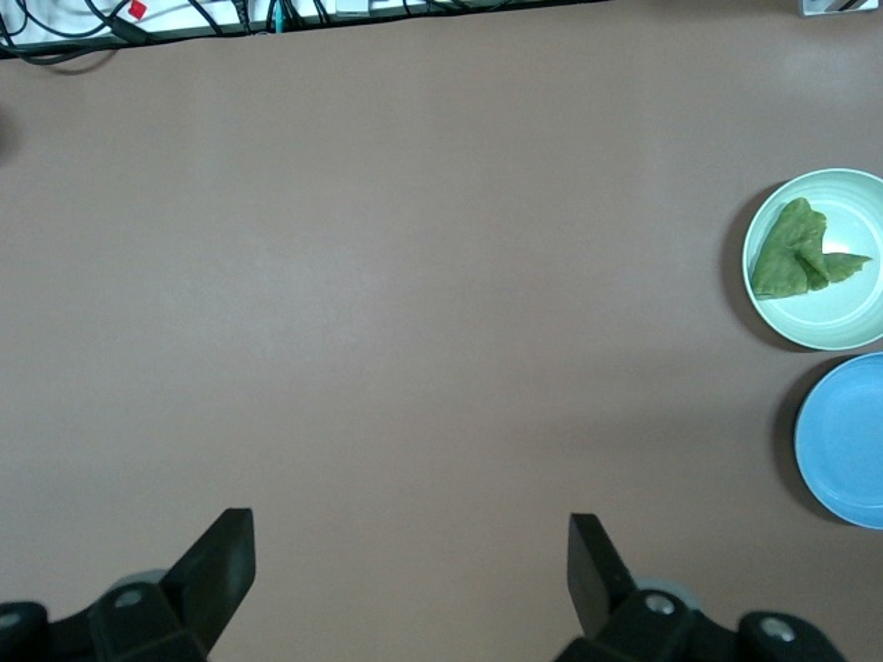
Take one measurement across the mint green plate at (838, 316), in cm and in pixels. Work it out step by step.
Real span ≈ 19.4 cm
Edges: (812, 173), (812, 348)
Span in pixels = 348 - 173 = 175 px
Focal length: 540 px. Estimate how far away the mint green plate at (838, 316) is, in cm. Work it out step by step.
Depth = focal length · real span / span in pixels = 540 · 19.4 / 175 = 59.9 cm
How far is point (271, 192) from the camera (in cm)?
62.7
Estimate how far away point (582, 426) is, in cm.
62.1
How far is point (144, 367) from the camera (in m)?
0.637
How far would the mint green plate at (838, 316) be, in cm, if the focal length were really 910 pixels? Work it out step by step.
Depth = focal length · real span / span in pixels = 910 · 19.4 / 175 = 100.9 cm
